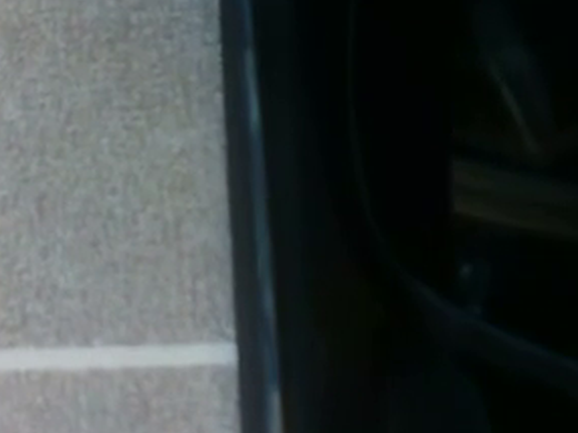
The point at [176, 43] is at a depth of 14.6 cm.
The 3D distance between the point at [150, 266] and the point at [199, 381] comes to 1.6 cm.
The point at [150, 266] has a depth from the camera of 15.2 cm.
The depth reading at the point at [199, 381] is 15.5 cm.
